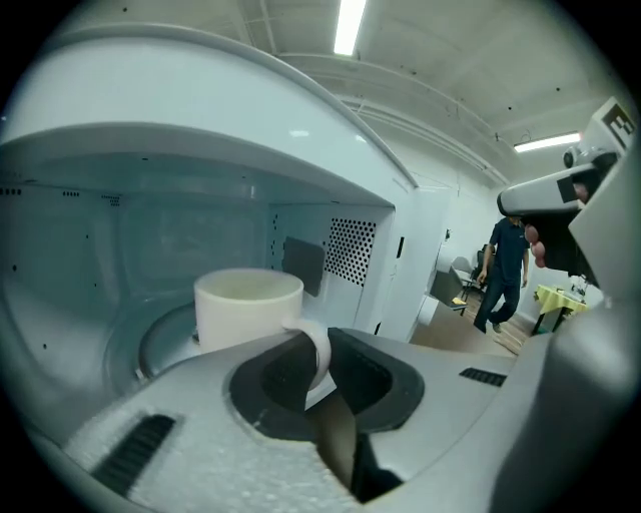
For this image, is the camera closer to the point at (294, 229) or not, when compared with the point at (351, 118)? Return a boolean.
false
Who is nearer to the camera, the point at (261, 205) or the point at (413, 163)?
the point at (261, 205)
Measured from the camera, is the point at (374, 189) farther than the point at (391, 243)? Return a boolean.
false
